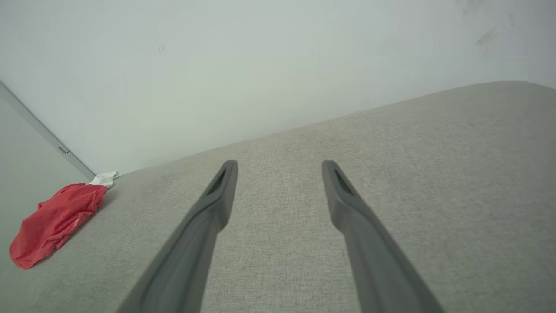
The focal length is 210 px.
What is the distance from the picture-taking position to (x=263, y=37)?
509 millimetres

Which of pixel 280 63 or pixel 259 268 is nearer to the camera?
pixel 259 268

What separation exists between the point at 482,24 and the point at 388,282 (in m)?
0.64

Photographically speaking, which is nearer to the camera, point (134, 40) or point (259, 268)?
point (259, 268)

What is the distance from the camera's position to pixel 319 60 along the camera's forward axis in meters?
0.52

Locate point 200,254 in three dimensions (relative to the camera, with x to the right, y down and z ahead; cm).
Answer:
(-2.4, 3.2, 6.6)

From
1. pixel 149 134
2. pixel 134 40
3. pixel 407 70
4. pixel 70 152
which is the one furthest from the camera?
pixel 70 152

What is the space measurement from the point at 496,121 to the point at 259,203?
32.9 centimetres

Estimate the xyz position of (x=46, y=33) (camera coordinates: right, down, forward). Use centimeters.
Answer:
(-67.3, -35.2, 57.1)

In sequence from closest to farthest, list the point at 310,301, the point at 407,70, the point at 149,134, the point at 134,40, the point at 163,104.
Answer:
the point at 310,301 < the point at 407,70 < the point at 134,40 < the point at 163,104 < the point at 149,134

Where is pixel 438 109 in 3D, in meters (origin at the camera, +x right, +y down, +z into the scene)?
(0.254, -0.070, 0.325)

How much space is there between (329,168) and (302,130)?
0.34m

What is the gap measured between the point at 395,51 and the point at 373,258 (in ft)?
1.84

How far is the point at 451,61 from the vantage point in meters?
0.48

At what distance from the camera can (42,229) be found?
0.40 m

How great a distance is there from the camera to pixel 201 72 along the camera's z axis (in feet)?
1.90

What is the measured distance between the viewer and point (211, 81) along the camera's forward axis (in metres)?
0.59

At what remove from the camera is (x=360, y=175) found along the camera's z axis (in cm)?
26.2

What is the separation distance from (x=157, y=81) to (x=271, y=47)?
14.03 inches

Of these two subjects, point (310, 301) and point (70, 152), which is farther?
point (70, 152)

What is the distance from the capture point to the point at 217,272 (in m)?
0.22

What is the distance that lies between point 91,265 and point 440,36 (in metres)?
0.79

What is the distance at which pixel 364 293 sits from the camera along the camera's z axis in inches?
2.39
